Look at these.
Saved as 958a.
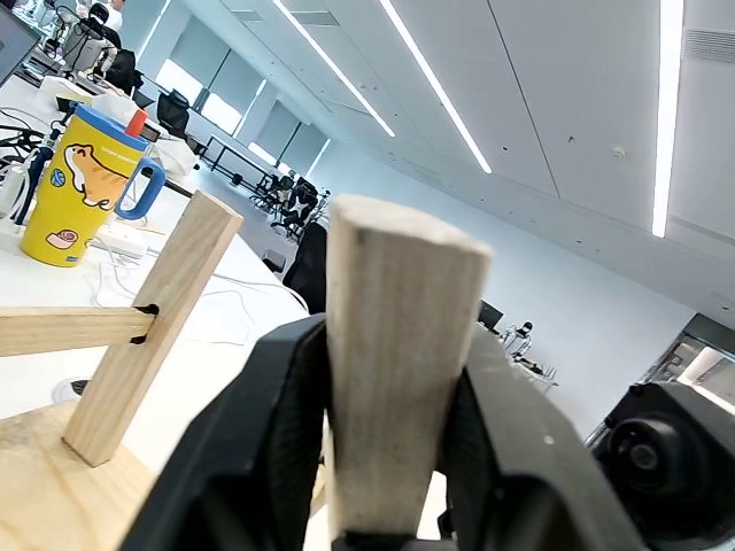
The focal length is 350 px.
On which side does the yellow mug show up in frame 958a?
left
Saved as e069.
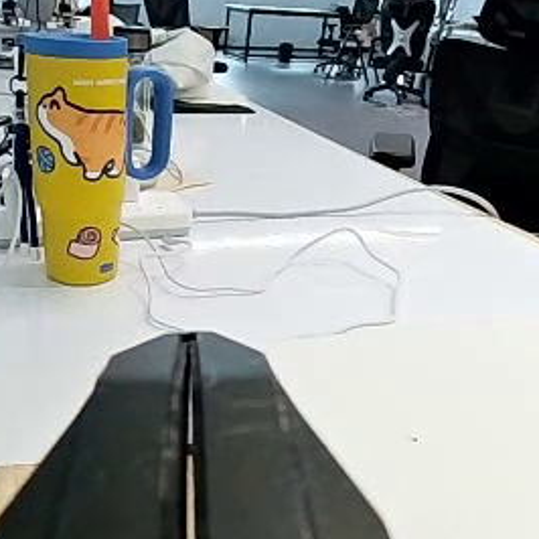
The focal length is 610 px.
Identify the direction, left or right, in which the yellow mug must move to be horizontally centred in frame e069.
right
